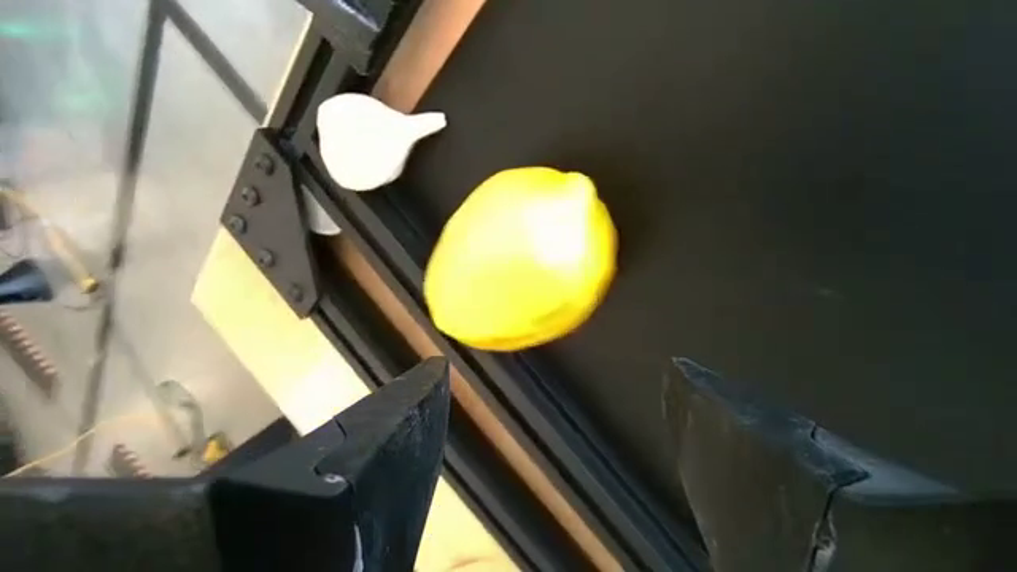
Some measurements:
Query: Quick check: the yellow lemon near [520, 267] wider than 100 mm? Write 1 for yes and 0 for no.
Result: 0
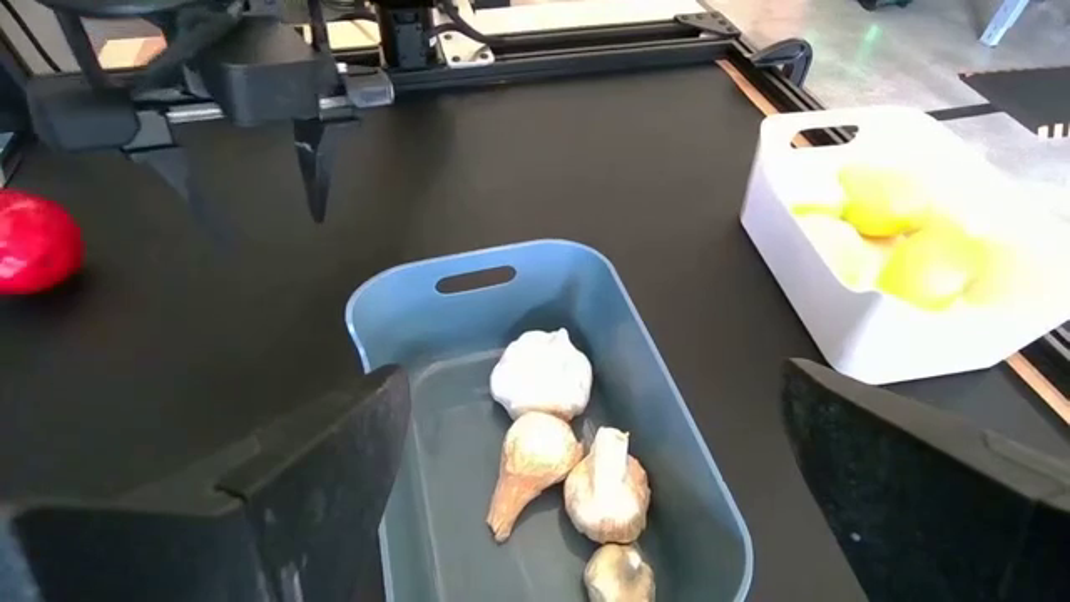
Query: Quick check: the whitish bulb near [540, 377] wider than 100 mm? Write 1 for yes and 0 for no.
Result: 0
